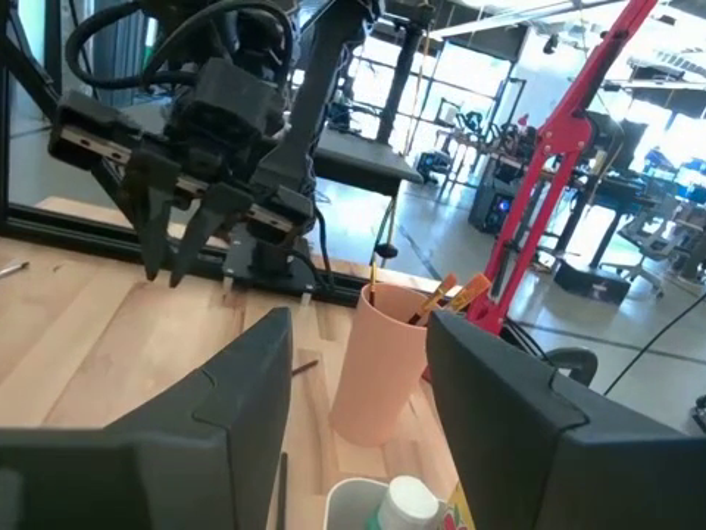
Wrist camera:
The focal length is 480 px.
Is the surface at (x=443, y=100) nearer the camera than the surface at (x=699, y=367), or is it the reverse?
Answer:
The surface at (x=699, y=367).
In this photo, does the surface at (x=249, y=437) lie less than 0.03 metres from the point the shot was taken from?
Answer:
No.
Where along the depth axis is the surface at (x=609, y=206), counting from the camera? No need to be exact.
Answer:
About 4.4 metres.
